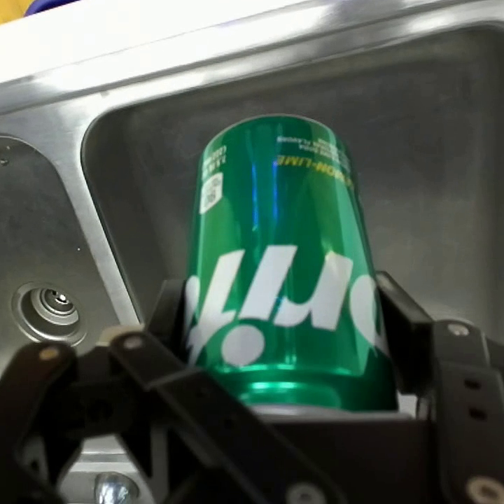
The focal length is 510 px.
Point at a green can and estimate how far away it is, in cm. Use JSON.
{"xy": [279, 256], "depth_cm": 12.1}
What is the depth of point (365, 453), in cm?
8.8
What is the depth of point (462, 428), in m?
0.084
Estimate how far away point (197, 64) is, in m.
0.389
